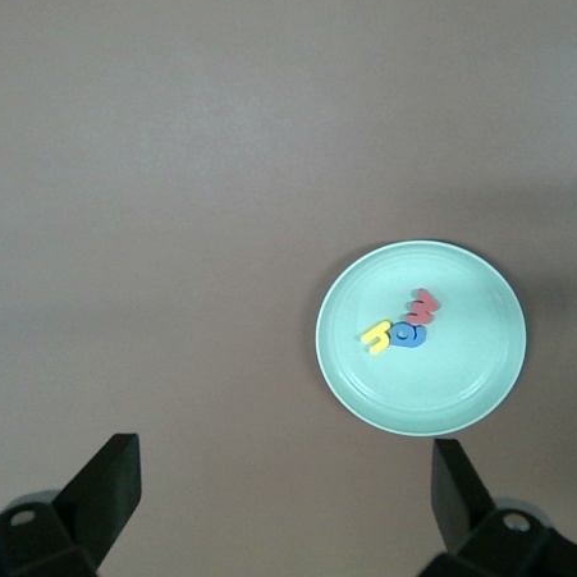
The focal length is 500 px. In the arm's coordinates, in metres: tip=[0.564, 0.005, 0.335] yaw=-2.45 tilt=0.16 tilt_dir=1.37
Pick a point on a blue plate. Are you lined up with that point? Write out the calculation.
Blue plate: at (435, 385)
Going straight down, the gripper lands at: (349, 277)
Gap right in the image ≈ 0.086 m
Gap up in the image ≈ -0.114 m
Image right, in the arm's axes = (cos(yaw), sin(yaw)) = (cos(-2.45), sin(-2.45)) = (-0.770, -0.638)
Image up, in the arm's axes = (-sin(yaw), cos(yaw)) = (0.638, -0.770)
Move = gap right × image right + gap up × image up = 0.086 × (-0.770, -0.638) + (-0.114) × (0.638, -0.770) = (-0.139, 0.033) m
Target = tip + move = (0.564, 0.005) + (-0.139, 0.033) = (0.425, 0.038) m
Distance to move = √((-0.139)² + 0.033²) = 0.143 m
Lined up (within 0.02 m)? 0.143 ≥ 0.02, so no
